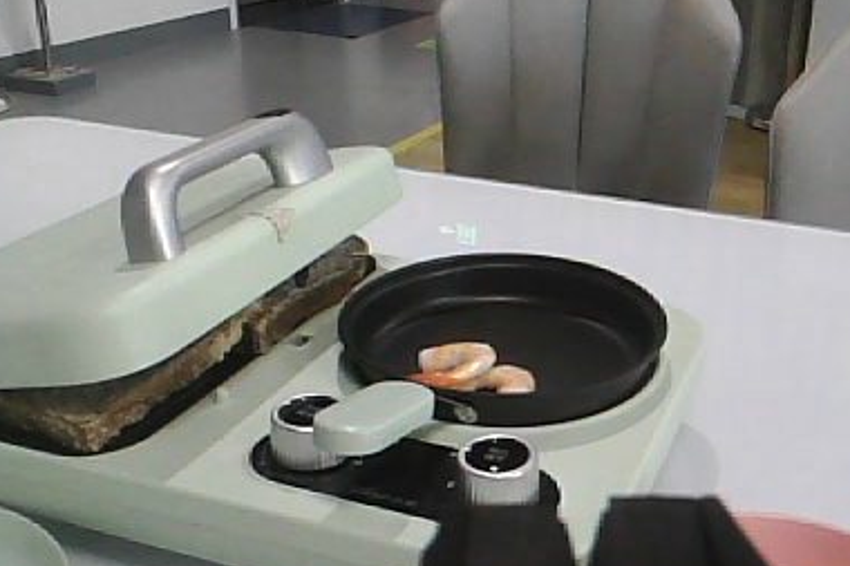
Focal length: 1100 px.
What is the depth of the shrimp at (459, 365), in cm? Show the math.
Physical size ≈ 3.6 cm
Endpoints: (421, 365), (493, 365)
Apparent size = 493 - 421 = 72 px
Distance from the camera = focal length × physical size / apparent size = 1100 × 3.6 / 72 = 55.0 cm
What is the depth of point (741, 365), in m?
0.675
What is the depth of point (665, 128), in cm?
177.0
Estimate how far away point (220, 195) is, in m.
0.562
